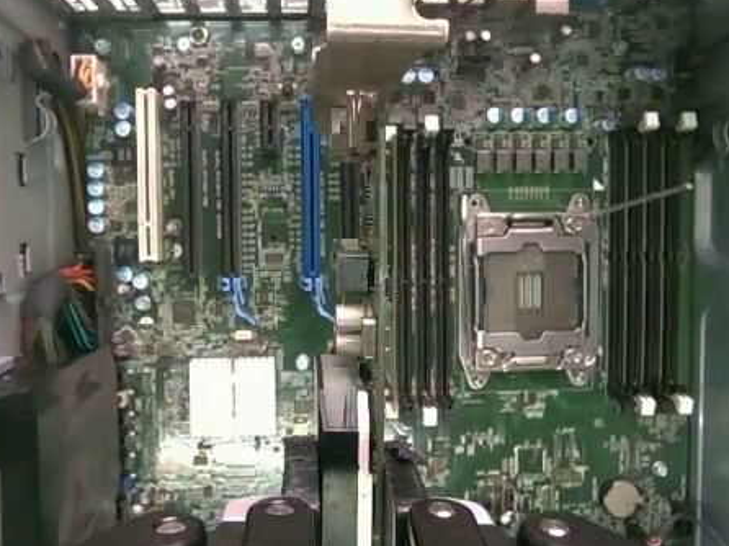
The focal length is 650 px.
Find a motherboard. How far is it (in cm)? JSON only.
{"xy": [507, 236], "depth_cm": 33.8}
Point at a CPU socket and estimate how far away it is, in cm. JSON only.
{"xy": [528, 267], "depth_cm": 34.2}
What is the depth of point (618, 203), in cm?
34.0
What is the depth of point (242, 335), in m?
0.337
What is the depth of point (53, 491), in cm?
23.5
